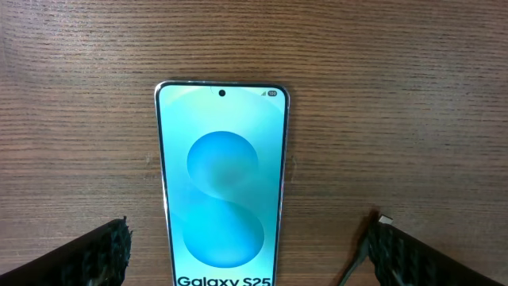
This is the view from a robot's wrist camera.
[request] How far must the arm move sideways so the gripper is aligned with the phone at pixel (223, 118) in cm? Answer in JSON. Use signs: + is right.
[reply] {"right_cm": -1.6}
[request] Approach-axis distance from fingertips to the phone at pixel (223, 118), please. Measure in cm. Answer in JSON.
[reply] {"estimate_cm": 6.0}
[request] Give the vertical distance between the gripper's pointing direction and the phone at pixel (223, 118) in the hand-mounted camera view. Measure in cm. Answer in JSON. Use signs: + is down.
[reply] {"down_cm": -2.3}
